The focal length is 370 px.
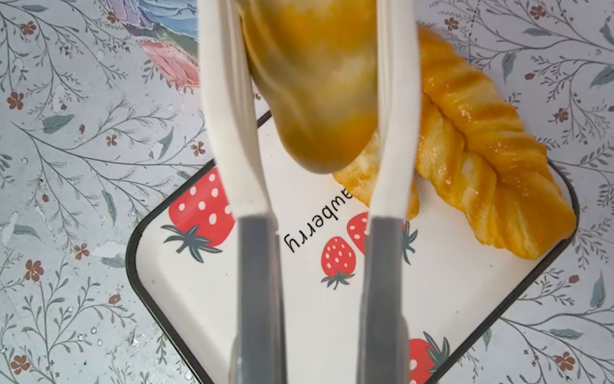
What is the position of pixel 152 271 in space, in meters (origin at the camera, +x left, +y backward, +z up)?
(0.140, -0.343, -0.068)

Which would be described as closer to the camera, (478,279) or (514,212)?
(514,212)

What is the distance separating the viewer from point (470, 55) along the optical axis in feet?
1.252

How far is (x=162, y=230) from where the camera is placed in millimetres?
351

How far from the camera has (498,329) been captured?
32.5 cm

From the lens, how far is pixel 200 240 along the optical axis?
351 mm

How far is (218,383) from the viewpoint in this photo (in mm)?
320

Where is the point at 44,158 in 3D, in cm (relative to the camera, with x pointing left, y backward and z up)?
(26.0, -38.2, 3.0)

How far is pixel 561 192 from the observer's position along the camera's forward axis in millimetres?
318

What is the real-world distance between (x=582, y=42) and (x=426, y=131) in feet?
0.682

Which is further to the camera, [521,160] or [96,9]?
[96,9]

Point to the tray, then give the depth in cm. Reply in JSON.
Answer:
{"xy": [478, 279], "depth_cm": 33.2}

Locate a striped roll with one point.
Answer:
(304, 44)

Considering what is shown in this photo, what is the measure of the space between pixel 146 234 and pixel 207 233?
0.175 feet

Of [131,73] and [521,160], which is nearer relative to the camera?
[521,160]

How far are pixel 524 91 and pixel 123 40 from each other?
41.4 centimetres

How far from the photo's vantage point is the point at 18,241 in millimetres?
365

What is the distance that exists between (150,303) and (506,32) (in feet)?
1.396

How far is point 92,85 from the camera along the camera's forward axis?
39.5cm
